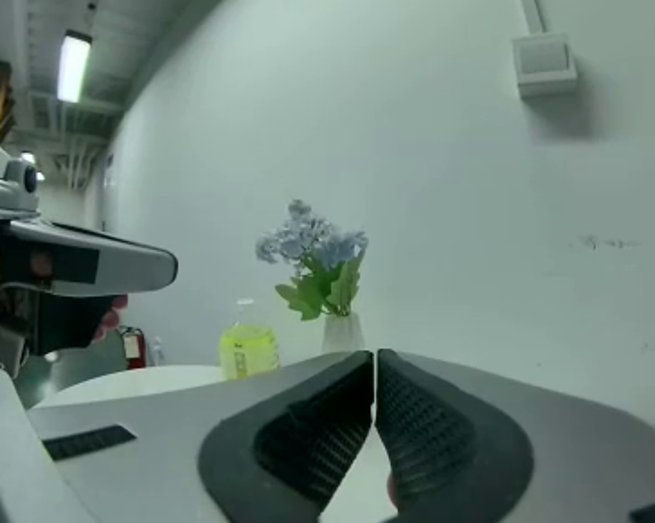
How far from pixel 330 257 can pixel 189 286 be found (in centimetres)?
94.3

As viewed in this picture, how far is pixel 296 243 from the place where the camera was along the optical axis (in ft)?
0.941

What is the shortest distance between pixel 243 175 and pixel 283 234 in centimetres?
58.1

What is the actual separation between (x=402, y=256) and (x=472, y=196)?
0.161 metres

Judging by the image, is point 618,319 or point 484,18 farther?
point 484,18

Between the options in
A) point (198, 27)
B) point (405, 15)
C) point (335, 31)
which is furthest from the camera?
point (198, 27)

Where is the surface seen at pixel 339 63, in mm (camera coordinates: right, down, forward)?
(12, -448, 524)

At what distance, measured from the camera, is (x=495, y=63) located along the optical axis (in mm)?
317

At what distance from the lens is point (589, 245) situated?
0.896ft

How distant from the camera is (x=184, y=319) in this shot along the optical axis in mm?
1173

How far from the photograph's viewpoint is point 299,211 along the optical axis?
11.65 inches

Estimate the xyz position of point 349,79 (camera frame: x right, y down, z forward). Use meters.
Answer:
(0.037, -0.392, 0.510)

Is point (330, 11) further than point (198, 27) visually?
No

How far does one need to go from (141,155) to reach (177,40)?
80.0 cm

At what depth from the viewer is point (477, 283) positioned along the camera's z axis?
38.9 centimetres

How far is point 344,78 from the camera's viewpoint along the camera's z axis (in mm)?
518

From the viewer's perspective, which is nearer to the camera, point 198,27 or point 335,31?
point 335,31

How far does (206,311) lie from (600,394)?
43.99 inches

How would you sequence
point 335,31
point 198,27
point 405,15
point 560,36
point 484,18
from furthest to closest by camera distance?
point 198,27
point 335,31
point 405,15
point 484,18
point 560,36

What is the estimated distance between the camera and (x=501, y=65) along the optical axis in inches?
12.27

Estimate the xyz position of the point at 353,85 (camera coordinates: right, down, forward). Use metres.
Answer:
(0.045, -0.374, 0.504)

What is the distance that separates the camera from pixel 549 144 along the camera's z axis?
0.950 ft

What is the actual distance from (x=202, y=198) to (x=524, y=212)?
3.313 feet
